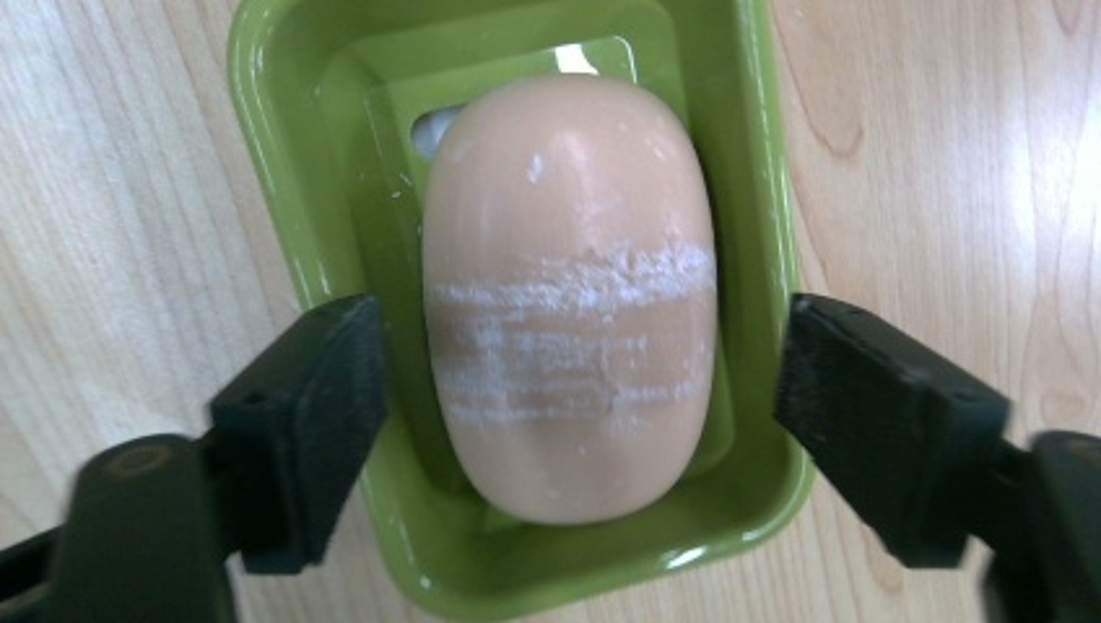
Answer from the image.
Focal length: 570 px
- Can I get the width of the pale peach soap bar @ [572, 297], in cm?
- 5.3 cm
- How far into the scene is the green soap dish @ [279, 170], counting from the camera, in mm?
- 92 mm
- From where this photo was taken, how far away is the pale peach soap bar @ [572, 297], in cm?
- 8.6 cm
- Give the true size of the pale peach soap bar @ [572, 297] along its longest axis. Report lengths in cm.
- 8.4 cm
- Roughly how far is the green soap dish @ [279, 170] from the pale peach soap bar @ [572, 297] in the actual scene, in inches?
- 2.1 in
